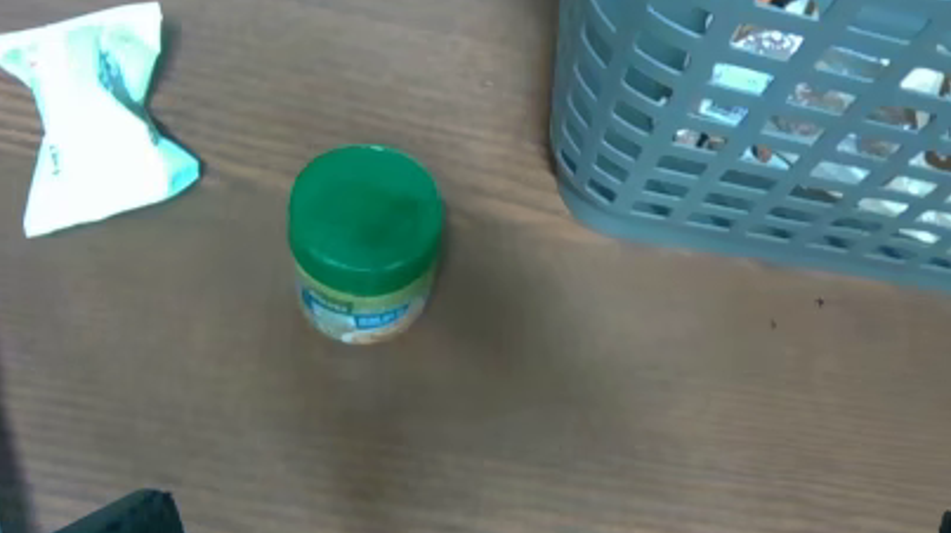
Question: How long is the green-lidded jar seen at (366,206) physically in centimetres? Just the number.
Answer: 9.3

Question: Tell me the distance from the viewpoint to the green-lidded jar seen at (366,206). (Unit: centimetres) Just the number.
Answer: 33.2

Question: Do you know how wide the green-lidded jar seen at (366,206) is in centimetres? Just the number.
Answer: 6.1

